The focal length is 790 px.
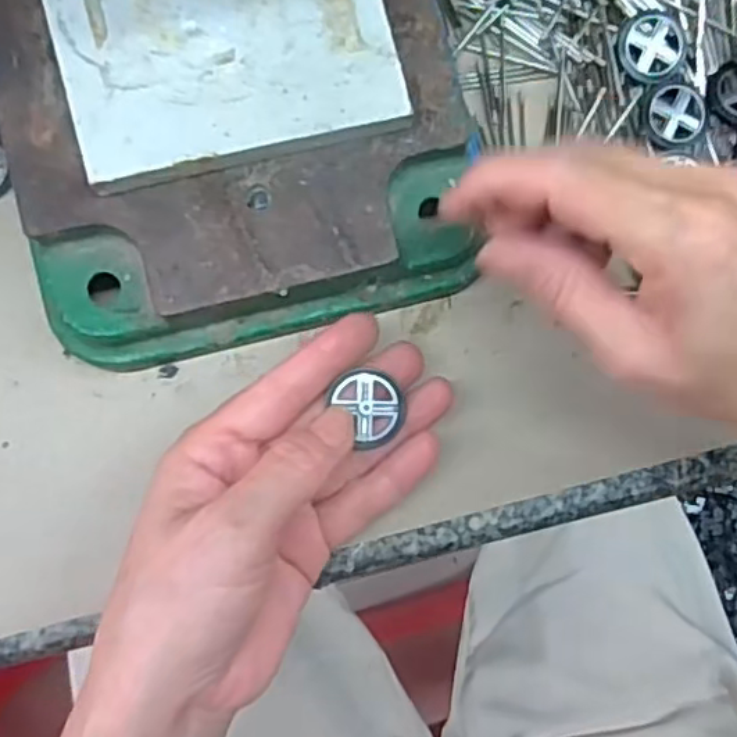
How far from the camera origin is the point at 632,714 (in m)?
0.442

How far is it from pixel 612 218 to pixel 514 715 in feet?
1.216

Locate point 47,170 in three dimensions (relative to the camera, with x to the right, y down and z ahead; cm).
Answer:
(-10.5, -6.5, 27.1)

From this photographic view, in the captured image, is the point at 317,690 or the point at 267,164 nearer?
the point at 267,164

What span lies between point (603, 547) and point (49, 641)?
1.073 feet

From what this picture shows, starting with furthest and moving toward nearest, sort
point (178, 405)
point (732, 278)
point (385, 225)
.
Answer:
point (178, 405) → point (385, 225) → point (732, 278)

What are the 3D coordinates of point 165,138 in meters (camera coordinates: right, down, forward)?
(-0.064, -0.073, 0.260)

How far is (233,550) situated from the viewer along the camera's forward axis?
0.229 metres

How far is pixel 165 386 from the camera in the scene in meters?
0.304

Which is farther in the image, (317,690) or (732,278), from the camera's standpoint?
(317,690)

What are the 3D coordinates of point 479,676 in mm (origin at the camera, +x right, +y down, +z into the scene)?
(73, 201, 501)

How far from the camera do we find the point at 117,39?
0.870 feet

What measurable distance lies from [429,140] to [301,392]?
0.321ft

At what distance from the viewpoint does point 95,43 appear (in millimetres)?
264

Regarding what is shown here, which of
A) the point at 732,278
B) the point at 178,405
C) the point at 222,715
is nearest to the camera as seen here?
the point at 732,278

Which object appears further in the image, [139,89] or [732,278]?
[139,89]

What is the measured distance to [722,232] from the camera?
0.197 meters

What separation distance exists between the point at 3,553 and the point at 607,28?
308 mm

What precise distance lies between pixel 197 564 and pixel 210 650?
0.027m

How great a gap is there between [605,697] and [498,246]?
329mm

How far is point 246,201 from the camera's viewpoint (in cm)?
27.3

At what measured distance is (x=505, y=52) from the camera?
1.059 ft

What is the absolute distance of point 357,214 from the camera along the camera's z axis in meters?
0.273
